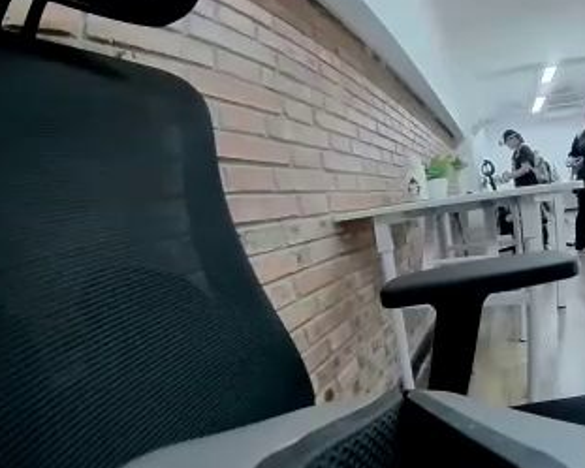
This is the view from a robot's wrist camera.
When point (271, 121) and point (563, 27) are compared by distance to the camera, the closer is point (271, 121).
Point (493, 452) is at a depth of 48 mm.
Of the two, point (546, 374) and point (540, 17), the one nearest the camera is point (546, 374).
